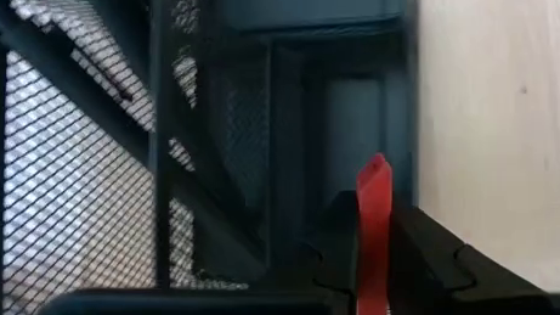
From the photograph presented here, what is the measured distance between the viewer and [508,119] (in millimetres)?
148

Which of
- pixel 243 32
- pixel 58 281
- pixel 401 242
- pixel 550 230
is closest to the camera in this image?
pixel 401 242

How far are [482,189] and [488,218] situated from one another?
12 mm

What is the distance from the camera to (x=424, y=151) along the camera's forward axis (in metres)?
0.160

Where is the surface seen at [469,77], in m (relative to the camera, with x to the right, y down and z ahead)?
(0.078, -0.033, 0.153)

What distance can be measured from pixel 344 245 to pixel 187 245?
0.436 feet

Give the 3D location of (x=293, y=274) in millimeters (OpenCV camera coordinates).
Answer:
(2, 18, 63)

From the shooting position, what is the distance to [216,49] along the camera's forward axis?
0.181 meters

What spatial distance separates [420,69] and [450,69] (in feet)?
0.039

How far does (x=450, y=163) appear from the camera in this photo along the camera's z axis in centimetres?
15.6

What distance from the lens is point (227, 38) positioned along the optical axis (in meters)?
0.179

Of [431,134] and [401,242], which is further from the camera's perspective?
[431,134]

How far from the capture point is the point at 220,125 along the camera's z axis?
0.615 ft

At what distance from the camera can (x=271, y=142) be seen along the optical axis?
0.169 metres

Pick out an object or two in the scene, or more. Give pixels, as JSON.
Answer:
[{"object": "small red eraser", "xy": [373, 237]}]

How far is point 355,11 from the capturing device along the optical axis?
0.555 feet

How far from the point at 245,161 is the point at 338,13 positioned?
0.078 meters
